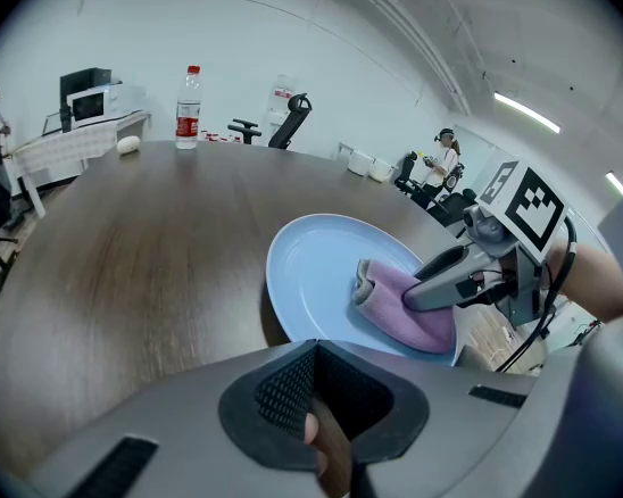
Depth comparison between point column 308, row 240 and point column 298, row 320: which is farther?
Answer:
Point column 308, row 240.
How much distance separates the camera from point column 343, row 146? I need it in millimetres. A rough figure will do. Write numbers in words.
Answer:
Two thousand five hundred eighty millimetres.
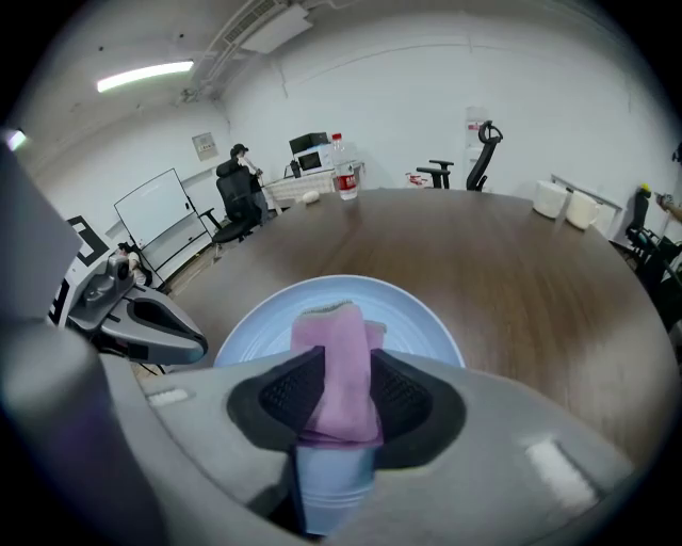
Depth comparison between point column 234, row 196 and point column 362, row 237: which is farther?
Answer:
Point column 234, row 196.
How much distance separates the camera from point column 394, row 218? I need it in millimetres. A rough figure will do. Write numbers in words.
Answer:
Three hundred ninety millimetres.
